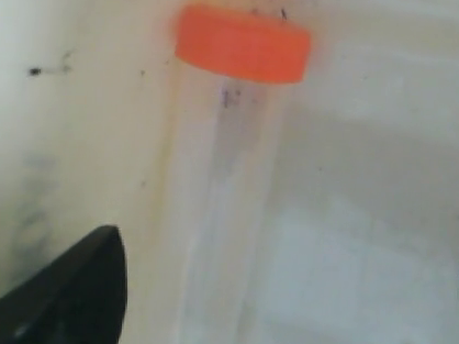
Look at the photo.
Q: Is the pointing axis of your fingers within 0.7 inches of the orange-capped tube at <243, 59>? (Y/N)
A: N.
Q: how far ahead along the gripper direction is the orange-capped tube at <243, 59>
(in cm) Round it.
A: 3
